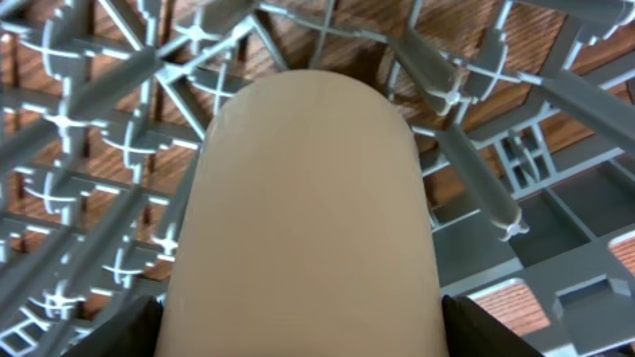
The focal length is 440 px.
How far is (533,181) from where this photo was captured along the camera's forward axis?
0.737 ft

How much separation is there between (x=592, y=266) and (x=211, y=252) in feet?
0.548

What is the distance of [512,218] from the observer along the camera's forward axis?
0.146m

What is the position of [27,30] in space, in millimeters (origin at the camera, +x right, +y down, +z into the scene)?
(-132, -67, 189)

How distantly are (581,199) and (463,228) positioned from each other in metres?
0.057

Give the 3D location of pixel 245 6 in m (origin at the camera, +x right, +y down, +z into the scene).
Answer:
(-0.030, -0.072, 0.178)

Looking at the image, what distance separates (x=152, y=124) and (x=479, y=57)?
0.160 metres

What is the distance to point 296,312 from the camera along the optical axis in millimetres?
75

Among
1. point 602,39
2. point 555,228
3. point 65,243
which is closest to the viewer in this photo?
point 602,39

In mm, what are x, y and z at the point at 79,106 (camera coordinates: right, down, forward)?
(-75, -23, 133)

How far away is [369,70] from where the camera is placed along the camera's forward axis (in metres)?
0.204

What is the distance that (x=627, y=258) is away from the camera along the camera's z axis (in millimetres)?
277

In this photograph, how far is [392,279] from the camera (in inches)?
3.33

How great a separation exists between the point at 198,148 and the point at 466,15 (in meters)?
0.141

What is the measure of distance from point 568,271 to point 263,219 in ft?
0.511

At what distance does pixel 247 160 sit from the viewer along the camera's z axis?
0.322ft

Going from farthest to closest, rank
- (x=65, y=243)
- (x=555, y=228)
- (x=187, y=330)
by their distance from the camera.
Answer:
(x=65, y=243)
(x=555, y=228)
(x=187, y=330)

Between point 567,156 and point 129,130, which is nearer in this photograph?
point 129,130

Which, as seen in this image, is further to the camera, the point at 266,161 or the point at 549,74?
the point at 549,74

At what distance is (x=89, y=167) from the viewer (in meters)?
0.230

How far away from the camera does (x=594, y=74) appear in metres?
0.205

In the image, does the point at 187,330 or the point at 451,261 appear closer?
the point at 187,330

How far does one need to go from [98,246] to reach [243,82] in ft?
0.321
